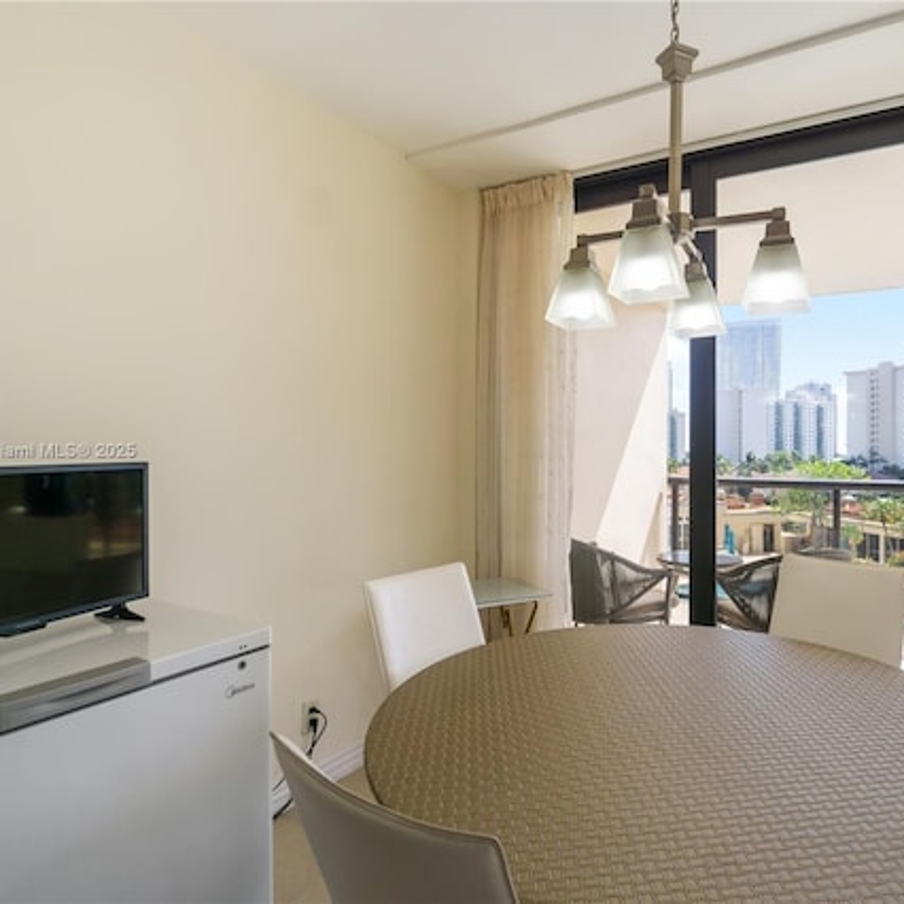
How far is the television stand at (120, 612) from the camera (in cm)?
169.1
